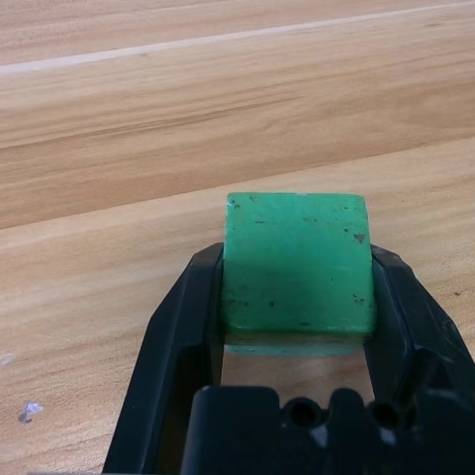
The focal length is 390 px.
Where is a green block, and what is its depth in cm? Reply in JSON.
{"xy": [298, 265], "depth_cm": 10.1}
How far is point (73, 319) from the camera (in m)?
0.143
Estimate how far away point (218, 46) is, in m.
0.207
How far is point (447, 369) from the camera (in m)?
0.072
